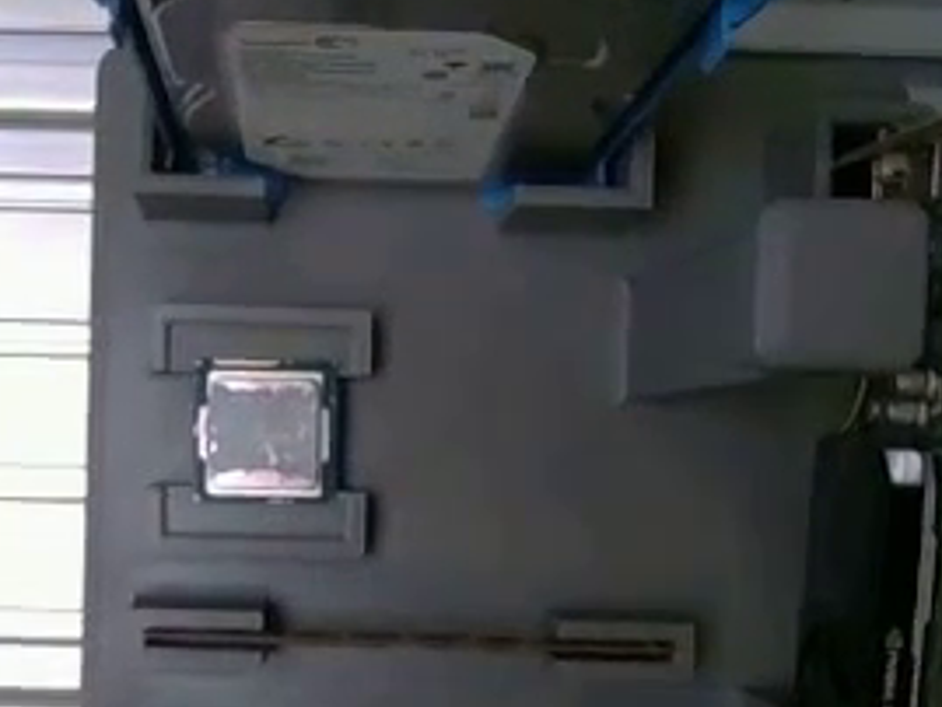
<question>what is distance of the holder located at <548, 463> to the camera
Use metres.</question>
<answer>0.368 metres</answer>
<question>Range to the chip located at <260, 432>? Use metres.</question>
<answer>0.357 metres</answer>
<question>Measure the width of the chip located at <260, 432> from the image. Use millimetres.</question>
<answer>35 millimetres</answer>
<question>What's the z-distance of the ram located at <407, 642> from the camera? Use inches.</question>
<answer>14.5 inches</answer>
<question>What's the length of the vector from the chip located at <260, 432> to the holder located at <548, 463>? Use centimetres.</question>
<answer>7.7 centimetres</answer>
